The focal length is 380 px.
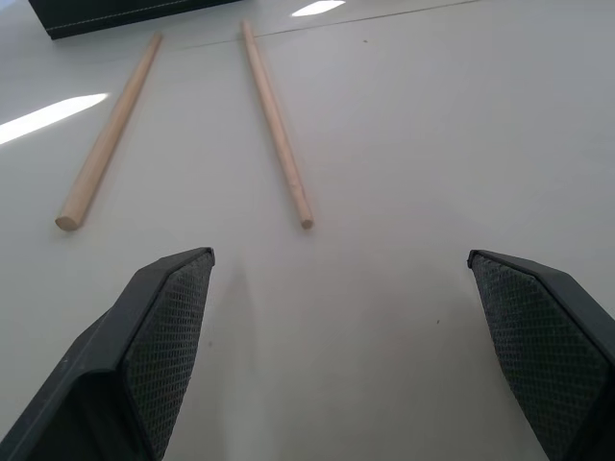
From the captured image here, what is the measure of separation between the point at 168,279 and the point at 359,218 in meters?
0.073

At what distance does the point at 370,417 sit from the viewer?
0.086 meters

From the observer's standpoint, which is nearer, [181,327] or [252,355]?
[181,327]

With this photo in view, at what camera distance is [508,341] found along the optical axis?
82 mm

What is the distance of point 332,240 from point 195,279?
0.050 metres

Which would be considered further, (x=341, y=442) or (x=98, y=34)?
(x=98, y=34)

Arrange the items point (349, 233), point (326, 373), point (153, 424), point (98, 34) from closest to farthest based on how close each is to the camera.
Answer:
point (153, 424)
point (326, 373)
point (349, 233)
point (98, 34)

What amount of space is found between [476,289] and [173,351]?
0.078 meters

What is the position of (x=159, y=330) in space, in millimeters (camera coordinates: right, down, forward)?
(-26, 17, 68)

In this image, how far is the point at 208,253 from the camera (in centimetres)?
10.0

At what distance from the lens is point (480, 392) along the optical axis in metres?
0.084

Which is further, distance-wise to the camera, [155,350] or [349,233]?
[349,233]

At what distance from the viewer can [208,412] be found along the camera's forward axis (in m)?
0.092

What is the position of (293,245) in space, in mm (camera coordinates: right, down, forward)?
(-4, 3, 125)

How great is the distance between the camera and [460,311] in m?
0.099

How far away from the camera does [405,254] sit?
116 millimetres

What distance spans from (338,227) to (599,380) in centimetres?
8.2

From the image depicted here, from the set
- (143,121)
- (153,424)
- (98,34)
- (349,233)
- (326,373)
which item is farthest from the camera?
(98,34)

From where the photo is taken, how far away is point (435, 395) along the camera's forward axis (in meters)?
0.086

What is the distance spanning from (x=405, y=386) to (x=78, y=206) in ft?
0.453

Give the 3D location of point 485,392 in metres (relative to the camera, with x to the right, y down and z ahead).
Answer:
(0.040, 0.035, 0.084)

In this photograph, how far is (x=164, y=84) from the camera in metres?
0.231

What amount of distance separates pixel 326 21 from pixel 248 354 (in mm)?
249
